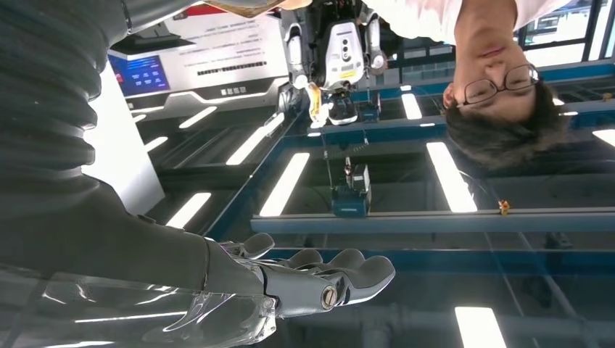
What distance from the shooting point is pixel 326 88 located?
2511 millimetres

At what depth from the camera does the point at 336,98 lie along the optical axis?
2629mm
